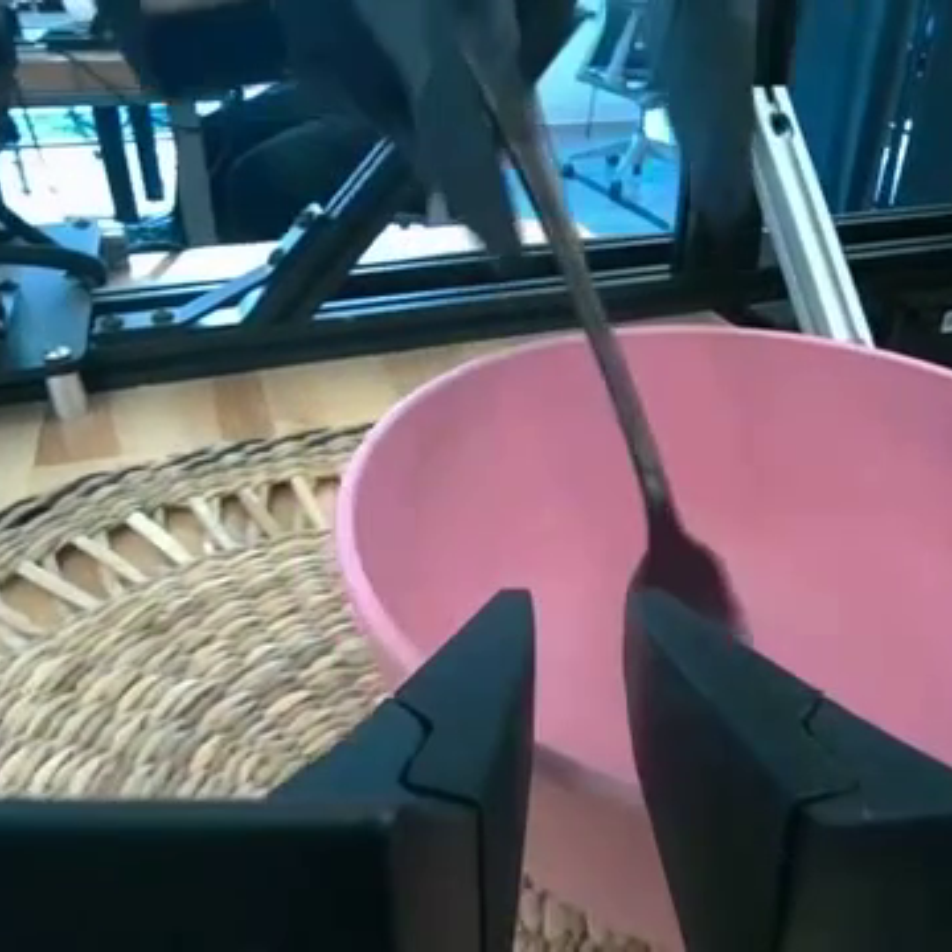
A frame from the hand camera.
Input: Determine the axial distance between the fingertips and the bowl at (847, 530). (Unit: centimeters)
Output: Around 8.9 cm forward.
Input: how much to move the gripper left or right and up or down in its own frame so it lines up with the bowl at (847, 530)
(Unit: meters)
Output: You'd move 0.070 m right and 0.023 m down.
